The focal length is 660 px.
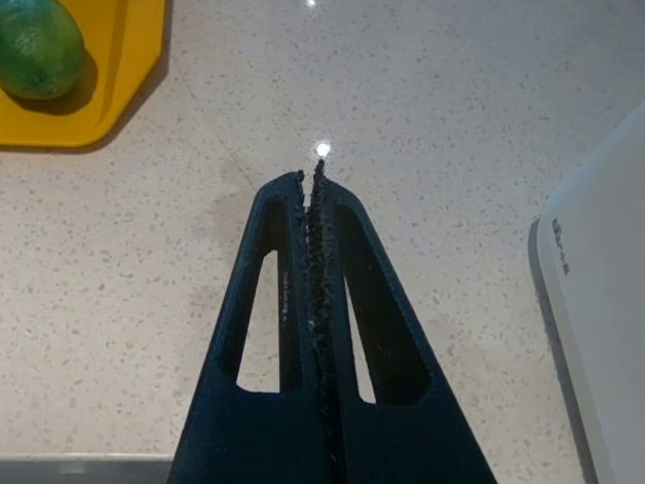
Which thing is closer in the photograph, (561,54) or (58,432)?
(58,432)

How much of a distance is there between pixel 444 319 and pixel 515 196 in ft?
0.328

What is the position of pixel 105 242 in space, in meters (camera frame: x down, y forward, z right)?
(0.000, 0.369, -0.125)

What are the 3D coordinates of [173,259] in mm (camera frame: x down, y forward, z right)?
(10, 370, -86)

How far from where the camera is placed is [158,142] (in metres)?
0.407

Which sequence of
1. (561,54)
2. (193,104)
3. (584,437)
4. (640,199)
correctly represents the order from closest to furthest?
(640,199)
(584,437)
(193,104)
(561,54)

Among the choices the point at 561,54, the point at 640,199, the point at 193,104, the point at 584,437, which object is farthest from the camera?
the point at 561,54

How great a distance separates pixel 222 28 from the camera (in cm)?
46.2

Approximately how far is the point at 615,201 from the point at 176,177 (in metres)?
0.236

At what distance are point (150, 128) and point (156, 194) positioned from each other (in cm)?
5.0

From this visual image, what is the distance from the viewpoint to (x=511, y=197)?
0.427 meters

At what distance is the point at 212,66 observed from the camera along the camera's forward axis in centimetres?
44.3

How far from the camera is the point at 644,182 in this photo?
12.31 inches

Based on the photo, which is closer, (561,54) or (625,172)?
(625,172)

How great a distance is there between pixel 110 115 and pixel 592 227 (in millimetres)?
275

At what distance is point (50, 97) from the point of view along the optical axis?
0.392 metres

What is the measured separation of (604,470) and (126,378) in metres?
0.235

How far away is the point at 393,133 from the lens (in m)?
0.438

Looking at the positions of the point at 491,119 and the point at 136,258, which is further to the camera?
the point at 491,119

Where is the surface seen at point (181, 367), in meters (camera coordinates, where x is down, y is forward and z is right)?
(0.065, 0.343, -0.075)

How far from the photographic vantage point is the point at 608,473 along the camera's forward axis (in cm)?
32.7

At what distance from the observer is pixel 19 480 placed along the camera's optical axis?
30.4 centimetres

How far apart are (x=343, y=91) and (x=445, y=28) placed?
0.334ft
